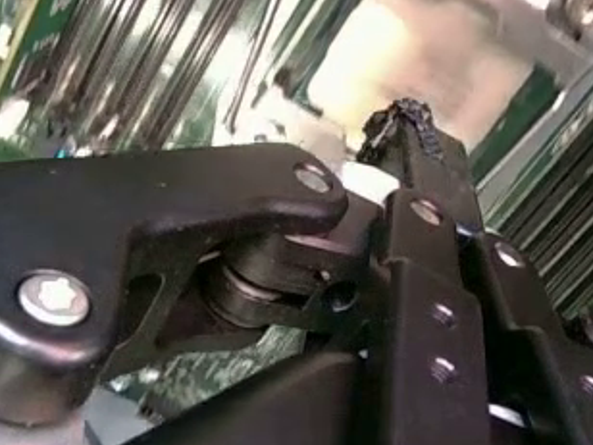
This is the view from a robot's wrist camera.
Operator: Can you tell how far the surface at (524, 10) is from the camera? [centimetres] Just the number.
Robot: 17.2
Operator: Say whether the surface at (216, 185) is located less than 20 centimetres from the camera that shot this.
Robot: Yep
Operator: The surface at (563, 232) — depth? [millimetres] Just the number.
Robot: 203
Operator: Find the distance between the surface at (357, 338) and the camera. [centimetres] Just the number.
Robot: 10.3
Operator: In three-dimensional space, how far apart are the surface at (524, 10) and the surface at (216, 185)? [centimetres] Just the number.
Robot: 10.2
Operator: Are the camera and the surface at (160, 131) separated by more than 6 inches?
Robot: Yep
